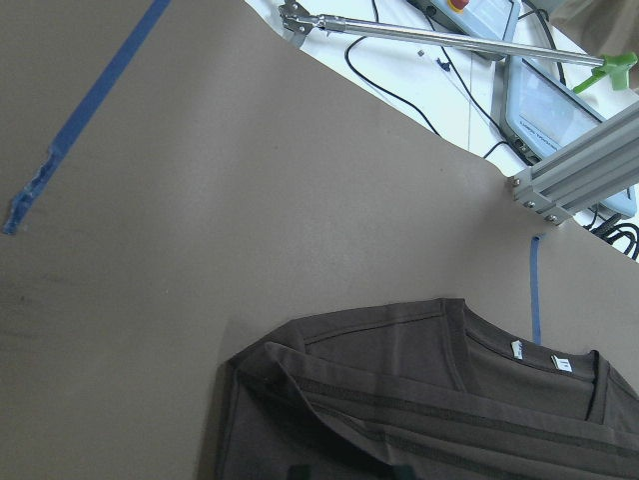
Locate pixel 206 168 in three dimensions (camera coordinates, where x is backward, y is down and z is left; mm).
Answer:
(-316, -50, 77)

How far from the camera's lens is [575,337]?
1.442 ft

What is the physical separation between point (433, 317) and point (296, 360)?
4.98 inches

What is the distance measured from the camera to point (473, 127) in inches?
27.56

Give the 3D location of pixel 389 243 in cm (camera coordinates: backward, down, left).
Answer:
(-37.2, 0.1, -5.6)

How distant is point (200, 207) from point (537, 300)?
1.050 feet

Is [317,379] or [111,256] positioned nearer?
[111,256]

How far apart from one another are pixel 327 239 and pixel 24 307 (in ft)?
0.63

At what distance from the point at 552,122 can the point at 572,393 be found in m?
0.52

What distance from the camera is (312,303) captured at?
1.030ft

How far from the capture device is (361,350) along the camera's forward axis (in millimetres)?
318

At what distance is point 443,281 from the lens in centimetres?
38.4

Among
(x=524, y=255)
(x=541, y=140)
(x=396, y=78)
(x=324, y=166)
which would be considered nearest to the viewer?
(x=324, y=166)

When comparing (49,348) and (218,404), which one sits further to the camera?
(218,404)

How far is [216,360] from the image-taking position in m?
0.27

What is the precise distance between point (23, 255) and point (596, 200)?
478 millimetres

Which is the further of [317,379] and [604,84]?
[604,84]

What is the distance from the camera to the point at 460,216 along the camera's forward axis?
16.83 inches

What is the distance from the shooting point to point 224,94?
1.150ft

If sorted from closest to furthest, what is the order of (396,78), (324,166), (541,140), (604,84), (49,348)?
(49,348) → (324,166) → (396,78) → (541,140) → (604,84)

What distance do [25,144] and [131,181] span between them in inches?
2.34

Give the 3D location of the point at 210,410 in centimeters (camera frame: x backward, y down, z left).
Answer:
(-25.5, 9.2, 6.0)

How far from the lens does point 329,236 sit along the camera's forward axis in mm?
345
